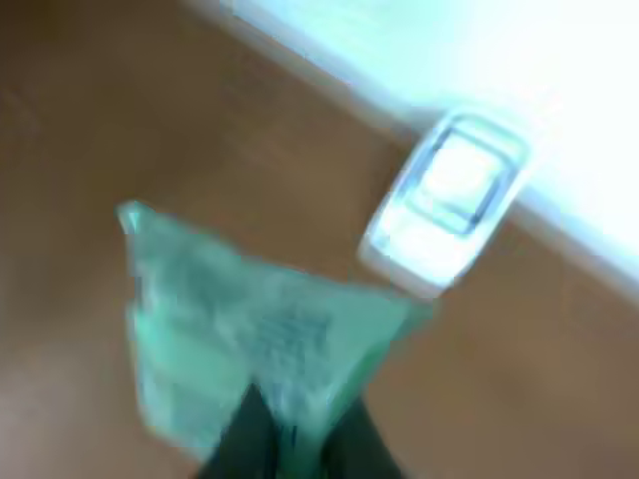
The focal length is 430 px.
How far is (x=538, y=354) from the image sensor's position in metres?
0.412

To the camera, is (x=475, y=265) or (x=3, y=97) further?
(x=3, y=97)

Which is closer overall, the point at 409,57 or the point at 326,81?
the point at 409,57

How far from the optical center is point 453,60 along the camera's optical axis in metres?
0.409

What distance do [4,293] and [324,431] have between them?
17.86 inches

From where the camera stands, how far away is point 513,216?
469 mm

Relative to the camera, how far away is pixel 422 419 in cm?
38.3

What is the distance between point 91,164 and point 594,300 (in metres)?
0.546

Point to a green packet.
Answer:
(236, 335)

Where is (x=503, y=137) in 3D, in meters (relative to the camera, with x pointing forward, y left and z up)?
(0.399, -0.168, 0.093)

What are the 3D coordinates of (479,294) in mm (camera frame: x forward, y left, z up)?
(432, -158, -54)

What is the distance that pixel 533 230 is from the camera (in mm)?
463

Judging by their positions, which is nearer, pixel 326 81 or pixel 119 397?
pixel 119 397

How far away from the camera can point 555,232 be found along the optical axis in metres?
0.464

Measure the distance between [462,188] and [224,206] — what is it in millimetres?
238

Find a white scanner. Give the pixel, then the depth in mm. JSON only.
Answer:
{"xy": [449, 200], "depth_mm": 392}

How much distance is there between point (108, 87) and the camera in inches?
20.16

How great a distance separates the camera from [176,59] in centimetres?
53.5

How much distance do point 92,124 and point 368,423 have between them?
52.5 cm
